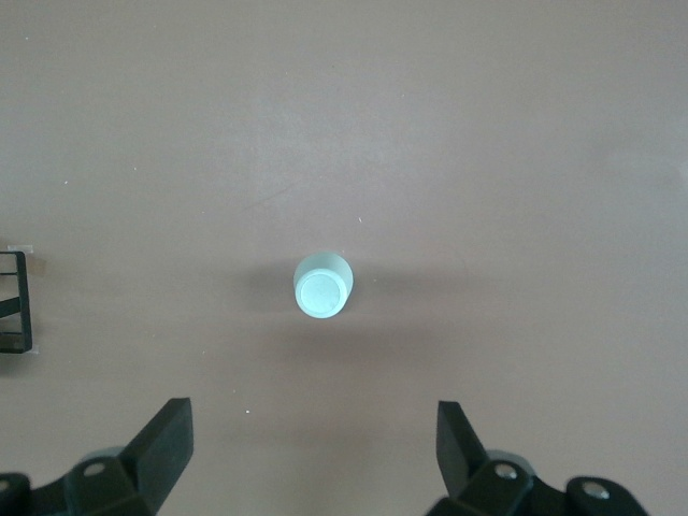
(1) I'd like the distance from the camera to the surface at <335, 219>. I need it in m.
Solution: 0.527 m.
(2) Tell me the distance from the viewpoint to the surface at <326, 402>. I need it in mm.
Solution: 559 mm.
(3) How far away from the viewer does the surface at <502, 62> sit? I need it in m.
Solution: 0.504 m.
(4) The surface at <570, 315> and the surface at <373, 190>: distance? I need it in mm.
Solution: 310 mm.
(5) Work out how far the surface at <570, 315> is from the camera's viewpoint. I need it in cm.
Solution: 54.9 cm.
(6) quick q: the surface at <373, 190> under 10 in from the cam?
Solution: No.
